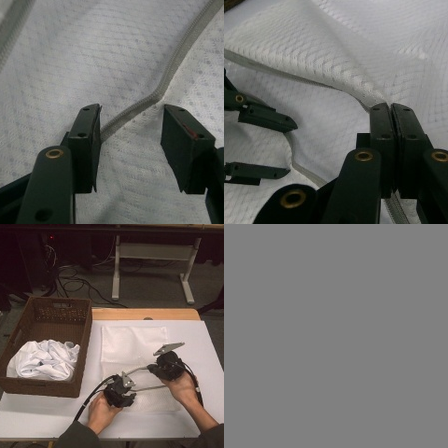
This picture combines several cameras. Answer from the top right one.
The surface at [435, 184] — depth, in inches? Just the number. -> 2.3
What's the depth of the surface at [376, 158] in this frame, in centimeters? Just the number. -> 7.0
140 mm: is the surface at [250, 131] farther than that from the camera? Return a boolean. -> true
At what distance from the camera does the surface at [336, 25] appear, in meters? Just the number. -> 0.236
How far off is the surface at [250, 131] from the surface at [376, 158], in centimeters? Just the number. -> 16.5
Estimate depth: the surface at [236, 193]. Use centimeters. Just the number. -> 18.9
